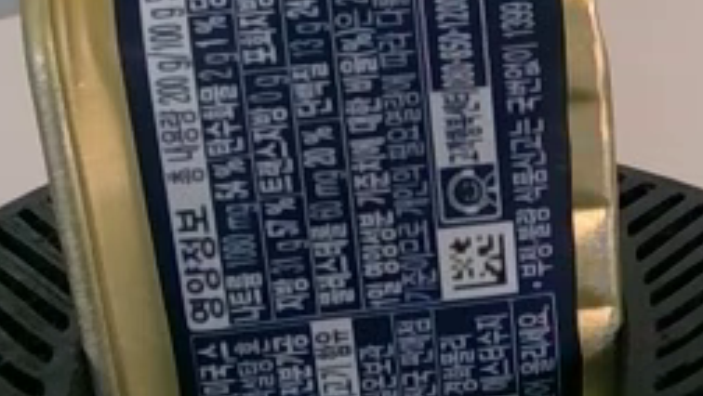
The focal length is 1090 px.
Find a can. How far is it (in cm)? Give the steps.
Location: (364, 288)
Edges: (83, 327), (618, 243)
Span in the image = sqrt((618 - 83)**2 + (327 - 243)**2) = 542 px
Real span ~ 4.7 cm
Distance = focal length * real span / span in the image = 1090 * 4.7 / 542 = 9.5 cm
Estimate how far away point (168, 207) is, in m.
0.091
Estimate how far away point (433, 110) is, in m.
0.092
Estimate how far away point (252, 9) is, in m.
0.089
